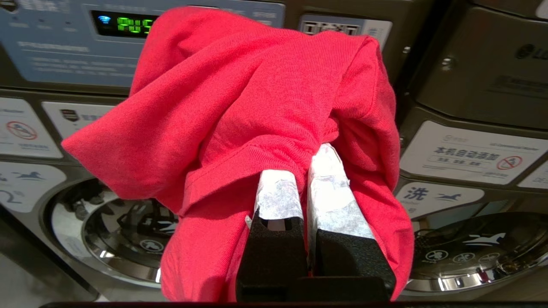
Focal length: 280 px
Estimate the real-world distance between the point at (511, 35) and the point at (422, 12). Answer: 91 millimeters.
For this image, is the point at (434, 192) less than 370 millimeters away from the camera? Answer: No.
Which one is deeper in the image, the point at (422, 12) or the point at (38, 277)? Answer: The point at (38, 277).
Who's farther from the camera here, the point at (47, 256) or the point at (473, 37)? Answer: The point at (47, 256).
